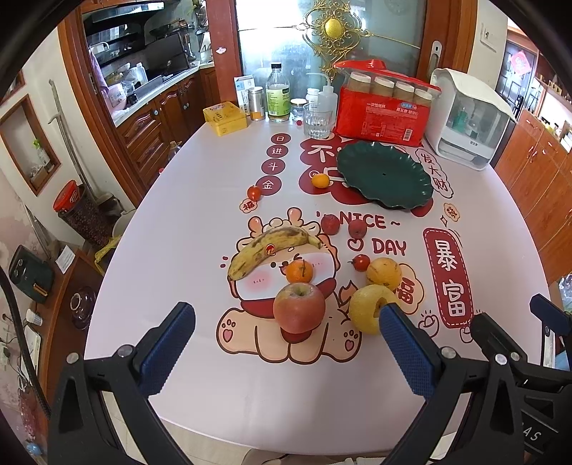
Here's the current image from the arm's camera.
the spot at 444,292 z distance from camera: 12.1 in
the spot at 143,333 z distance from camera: 11.2 in
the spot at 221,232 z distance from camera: 15.3 in
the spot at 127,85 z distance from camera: 34.8 in
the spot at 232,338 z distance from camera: 11.3 in
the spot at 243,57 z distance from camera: 21.1 in
